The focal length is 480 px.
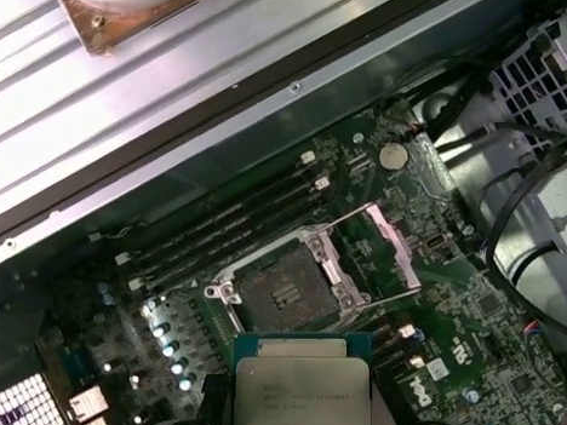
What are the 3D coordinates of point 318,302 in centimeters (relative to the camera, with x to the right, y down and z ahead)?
(2.4, 6.3, 33.9)

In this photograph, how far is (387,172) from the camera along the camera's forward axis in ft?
1.133

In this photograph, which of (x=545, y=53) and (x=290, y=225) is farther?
(x=290, y=225)

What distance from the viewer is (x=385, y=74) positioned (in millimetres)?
285

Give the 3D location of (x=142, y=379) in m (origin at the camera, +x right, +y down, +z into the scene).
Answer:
(-0.101, 0.120, 0.343)

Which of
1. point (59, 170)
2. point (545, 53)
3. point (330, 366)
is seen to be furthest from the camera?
point (59, 170)

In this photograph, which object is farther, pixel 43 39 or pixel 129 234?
pixel 43 39

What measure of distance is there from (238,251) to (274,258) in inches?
1.04

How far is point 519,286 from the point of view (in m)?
0.350

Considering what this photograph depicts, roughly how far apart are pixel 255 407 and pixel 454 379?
0.232m

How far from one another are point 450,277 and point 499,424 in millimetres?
106

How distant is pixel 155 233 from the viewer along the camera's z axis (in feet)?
1.136

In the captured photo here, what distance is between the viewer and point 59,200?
0.200 metres

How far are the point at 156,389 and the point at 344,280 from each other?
0.155m

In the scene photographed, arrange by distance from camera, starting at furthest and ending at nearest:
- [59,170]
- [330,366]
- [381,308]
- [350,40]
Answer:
[59,170]
[381,308]
[350,40]
[330,366]

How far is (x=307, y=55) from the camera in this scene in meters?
0.199

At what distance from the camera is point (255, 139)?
0.911ft

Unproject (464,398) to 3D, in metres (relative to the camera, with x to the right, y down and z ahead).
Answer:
(0.125, 0.129, 0.335)

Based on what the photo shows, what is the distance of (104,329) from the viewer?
0.347m

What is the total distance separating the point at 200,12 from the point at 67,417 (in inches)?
12.21

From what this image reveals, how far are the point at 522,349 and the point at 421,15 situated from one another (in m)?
0.249

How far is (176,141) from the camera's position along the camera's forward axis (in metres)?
0.201

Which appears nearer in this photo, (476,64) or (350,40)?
(350,40)
